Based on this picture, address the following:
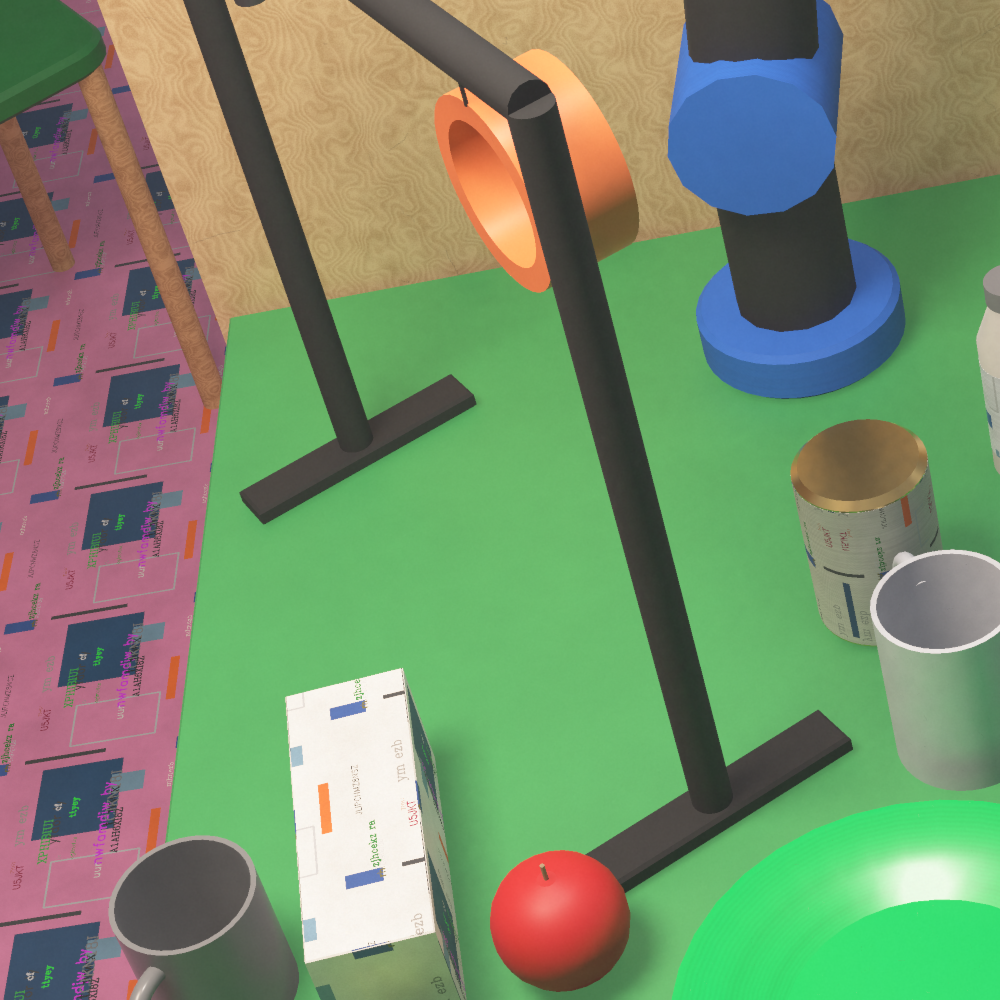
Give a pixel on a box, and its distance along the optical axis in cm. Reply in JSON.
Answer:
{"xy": [371, 845], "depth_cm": 137.6}

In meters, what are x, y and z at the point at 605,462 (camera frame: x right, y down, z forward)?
(0.049, -0.018, 1.268)

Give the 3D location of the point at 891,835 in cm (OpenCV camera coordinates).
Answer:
(20.0, 17.1, 138.2)

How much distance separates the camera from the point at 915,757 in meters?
1.413

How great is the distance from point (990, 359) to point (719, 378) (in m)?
0.233

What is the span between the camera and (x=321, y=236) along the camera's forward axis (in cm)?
184.2

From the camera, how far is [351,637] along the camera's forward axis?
5.275ft

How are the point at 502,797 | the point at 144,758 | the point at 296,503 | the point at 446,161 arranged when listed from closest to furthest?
the point at 446,161, the point at 502,797, the point at 296,503, the point at 144,758

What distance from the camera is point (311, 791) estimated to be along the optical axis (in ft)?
4.642

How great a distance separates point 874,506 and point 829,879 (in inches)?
7.87

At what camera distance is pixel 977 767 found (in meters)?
1.400

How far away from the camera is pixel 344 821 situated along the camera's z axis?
4.571 ft

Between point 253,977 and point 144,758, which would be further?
point 144,758

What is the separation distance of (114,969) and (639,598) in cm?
115.7

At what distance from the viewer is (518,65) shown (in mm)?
1156

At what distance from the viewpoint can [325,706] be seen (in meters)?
1.460

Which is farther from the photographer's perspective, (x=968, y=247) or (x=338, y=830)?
(x=968, y=247)

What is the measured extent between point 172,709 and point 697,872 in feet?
4.073
